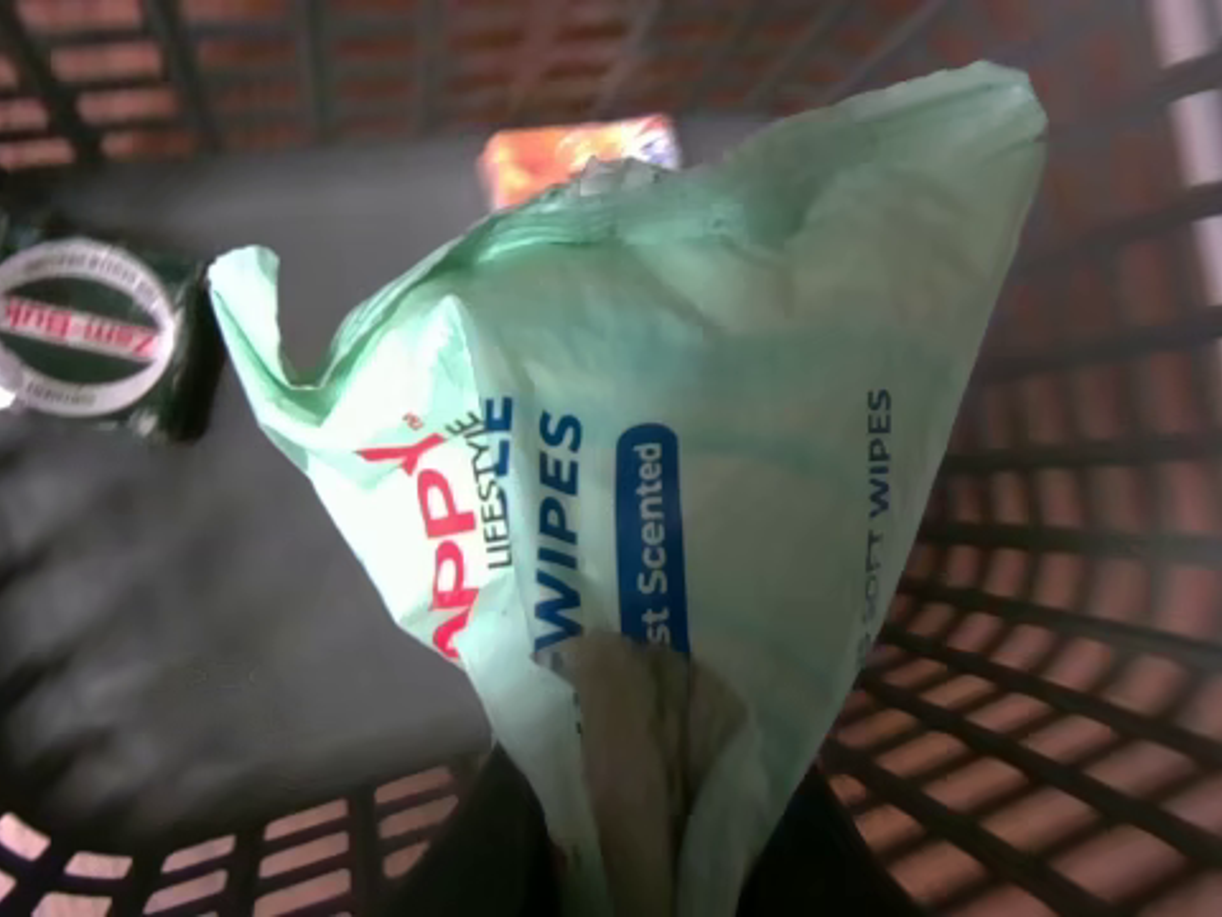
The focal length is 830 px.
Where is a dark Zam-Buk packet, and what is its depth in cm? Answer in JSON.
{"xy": [92, 345], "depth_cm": 26.6}
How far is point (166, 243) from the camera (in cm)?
29.4
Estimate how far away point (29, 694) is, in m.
0.28
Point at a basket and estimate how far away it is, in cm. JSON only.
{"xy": [1134, 739], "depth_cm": 23.2}
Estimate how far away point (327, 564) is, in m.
0.31
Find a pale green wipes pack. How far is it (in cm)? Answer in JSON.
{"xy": [612, 431], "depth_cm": 8.1}
